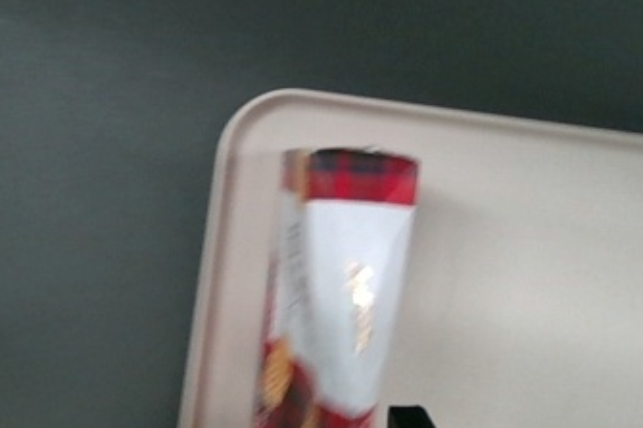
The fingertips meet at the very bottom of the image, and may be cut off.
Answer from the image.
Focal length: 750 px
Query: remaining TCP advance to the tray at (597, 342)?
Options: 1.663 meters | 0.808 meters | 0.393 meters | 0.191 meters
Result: 0.191 meters
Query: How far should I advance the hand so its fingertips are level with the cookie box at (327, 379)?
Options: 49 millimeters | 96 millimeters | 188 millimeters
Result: 96 millimeters
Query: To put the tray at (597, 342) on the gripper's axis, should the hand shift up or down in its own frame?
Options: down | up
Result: down
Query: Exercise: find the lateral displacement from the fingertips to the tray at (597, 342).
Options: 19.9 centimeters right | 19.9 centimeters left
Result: 19.9 centimeters right
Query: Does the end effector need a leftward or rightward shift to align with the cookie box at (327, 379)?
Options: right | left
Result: right
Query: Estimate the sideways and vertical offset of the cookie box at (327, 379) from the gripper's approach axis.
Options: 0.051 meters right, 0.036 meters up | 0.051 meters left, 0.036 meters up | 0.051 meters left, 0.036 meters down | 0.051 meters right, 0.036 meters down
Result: 0.051 meters right, 0.036 meters down
